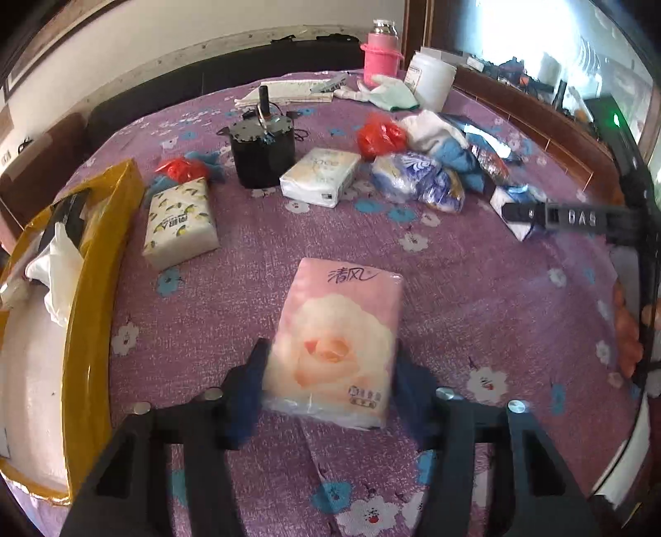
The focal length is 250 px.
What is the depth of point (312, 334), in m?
0.102
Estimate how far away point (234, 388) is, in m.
0.079
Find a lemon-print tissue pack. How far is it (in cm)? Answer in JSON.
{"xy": [180, 222], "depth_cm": 14.9}
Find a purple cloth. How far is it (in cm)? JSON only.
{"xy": [506, 319], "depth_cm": 13.3}
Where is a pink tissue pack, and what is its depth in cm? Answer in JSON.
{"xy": [329, 368], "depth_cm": 9.4}
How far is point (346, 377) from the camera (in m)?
0.091
